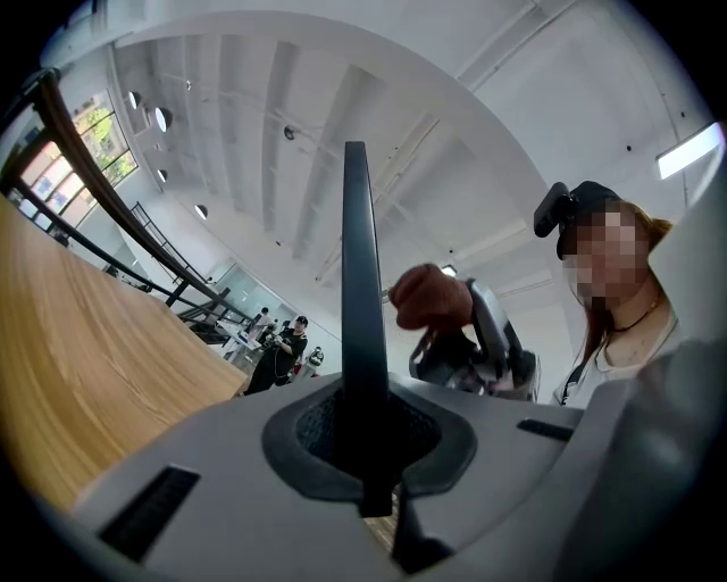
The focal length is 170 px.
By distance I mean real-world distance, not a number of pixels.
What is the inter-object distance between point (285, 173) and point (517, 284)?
5.194m

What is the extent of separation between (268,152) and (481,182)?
4311mm

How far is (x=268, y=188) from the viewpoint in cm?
405.3

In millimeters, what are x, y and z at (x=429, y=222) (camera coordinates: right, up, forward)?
(1099, 1084, 2584)

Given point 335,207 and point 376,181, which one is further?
point 335,207

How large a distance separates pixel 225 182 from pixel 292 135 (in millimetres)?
5263

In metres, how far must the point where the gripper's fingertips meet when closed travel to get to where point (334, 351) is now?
6.540

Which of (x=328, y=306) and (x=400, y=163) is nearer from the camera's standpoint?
(x=400, y=163)

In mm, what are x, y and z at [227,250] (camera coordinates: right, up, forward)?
(-5115, 1461, 5513)

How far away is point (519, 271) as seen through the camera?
6.863ft

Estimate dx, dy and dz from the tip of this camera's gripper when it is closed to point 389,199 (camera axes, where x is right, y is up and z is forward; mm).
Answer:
(418, 1473, 2422)

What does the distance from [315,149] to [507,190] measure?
302.7cm

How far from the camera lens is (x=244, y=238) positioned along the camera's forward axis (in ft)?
18.618

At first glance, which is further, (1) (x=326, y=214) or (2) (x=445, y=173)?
(1) (x=326, y=214)

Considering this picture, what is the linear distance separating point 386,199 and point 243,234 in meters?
5.821

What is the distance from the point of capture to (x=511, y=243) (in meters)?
1.931

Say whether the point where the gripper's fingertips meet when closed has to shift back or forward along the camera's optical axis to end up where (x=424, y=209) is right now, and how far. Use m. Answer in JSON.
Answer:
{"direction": "forward", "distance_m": 2.358}

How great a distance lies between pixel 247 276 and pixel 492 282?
7536 mm

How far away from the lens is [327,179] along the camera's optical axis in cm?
296.5

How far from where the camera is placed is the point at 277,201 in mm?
4335

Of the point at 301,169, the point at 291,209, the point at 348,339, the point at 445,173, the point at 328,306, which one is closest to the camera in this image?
the point at 348,339

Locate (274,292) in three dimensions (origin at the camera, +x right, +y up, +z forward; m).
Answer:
(-3.266, -0.141, 6.002)

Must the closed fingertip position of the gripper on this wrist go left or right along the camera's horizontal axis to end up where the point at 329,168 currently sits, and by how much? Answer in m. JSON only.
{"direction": "left", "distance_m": 0.596}

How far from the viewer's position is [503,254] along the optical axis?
2104mm

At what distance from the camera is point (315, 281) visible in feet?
21.246

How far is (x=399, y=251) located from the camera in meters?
3.397

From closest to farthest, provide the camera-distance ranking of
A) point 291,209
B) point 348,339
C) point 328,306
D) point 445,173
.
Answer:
point 348,339 → point 445,173 → point 291,209 → point 328,306
